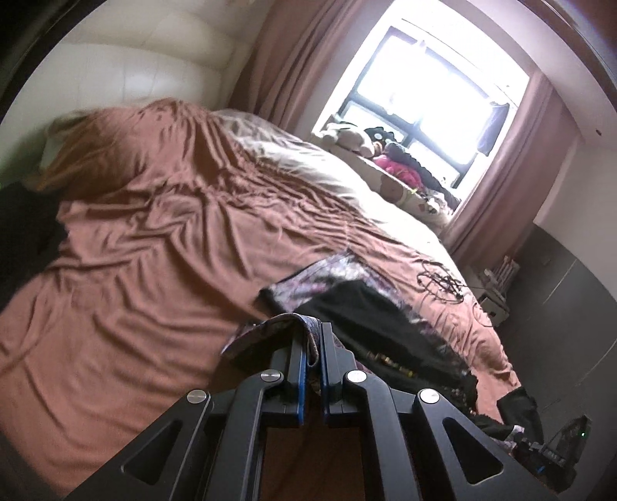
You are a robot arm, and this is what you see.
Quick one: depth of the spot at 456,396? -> 0.344m
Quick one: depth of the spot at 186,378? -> 0.228m
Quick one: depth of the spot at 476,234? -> 1.459m
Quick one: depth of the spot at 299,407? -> 0.065m
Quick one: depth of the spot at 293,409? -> 0.064m
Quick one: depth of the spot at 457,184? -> 2.171m
